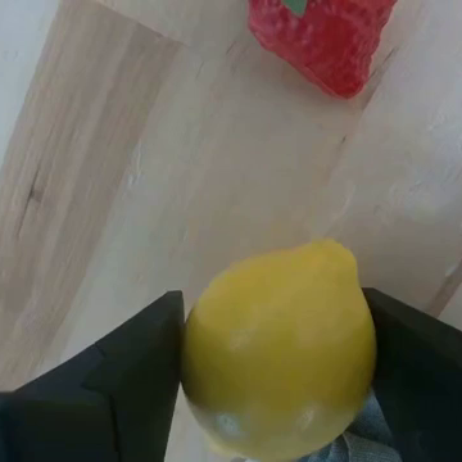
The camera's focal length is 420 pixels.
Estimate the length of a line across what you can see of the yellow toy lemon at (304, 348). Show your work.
Actual size ≈ 4.3 cm
Edges: (182, 385), (374, 328)
Apparent size = √((374 - 182)² + (385 - 328)²) = 200 px
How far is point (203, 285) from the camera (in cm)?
12.2
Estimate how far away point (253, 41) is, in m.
0.109
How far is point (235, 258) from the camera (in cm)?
11.9
